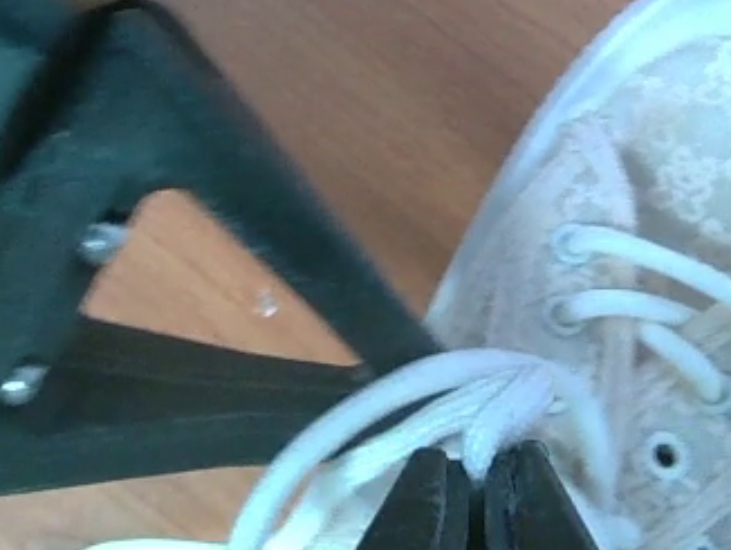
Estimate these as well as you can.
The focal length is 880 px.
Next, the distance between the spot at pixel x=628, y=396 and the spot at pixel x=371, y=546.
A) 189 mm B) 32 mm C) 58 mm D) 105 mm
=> D
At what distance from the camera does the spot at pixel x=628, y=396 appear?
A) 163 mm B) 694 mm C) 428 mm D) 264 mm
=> A
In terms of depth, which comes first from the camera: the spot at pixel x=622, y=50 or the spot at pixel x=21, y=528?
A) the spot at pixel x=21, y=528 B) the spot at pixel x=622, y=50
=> B
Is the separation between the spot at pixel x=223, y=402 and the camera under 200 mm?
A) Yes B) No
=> A
